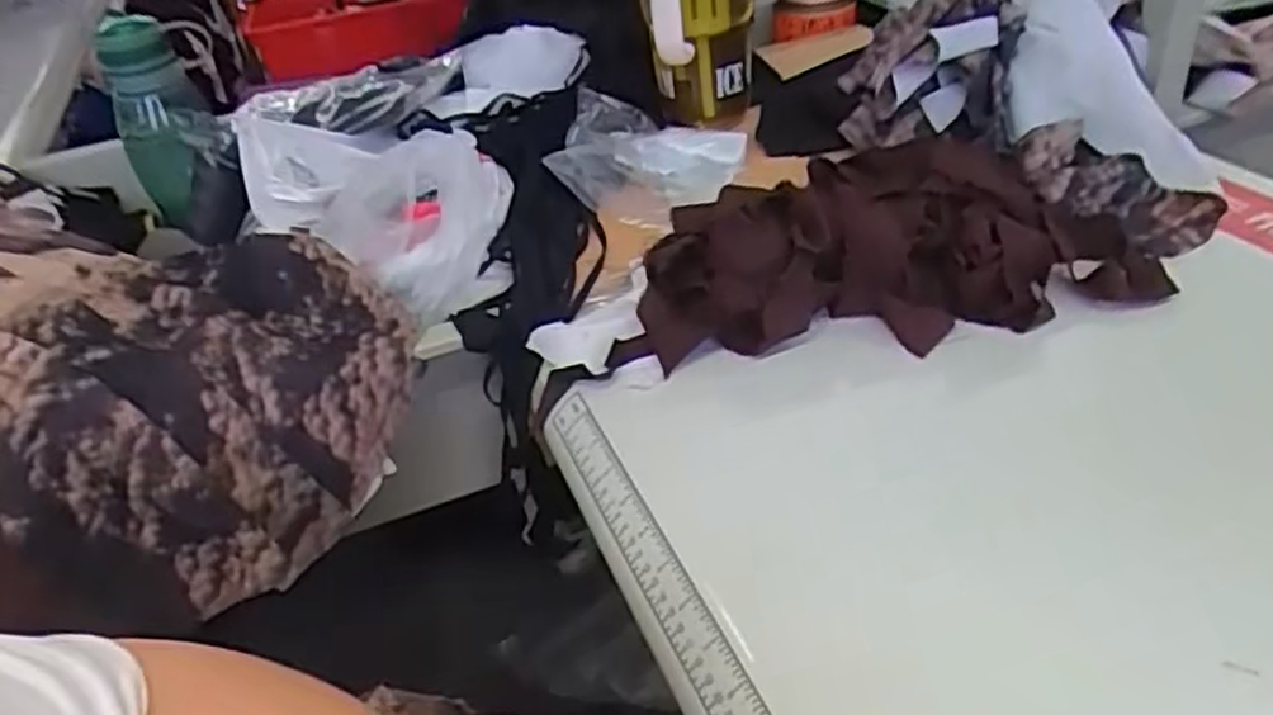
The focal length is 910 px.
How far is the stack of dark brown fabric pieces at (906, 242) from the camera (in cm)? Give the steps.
Opposite edges: (654, 355), (1159, 262)
Physical span ≈ 33.0 cm
Apparent span = sqrt((1159 - 654)^2 + (355 - 262)^2) = 513 px
Depth = focal length * physical span / apparent span = 910 * 33.0 / 513 = 58.5 cm
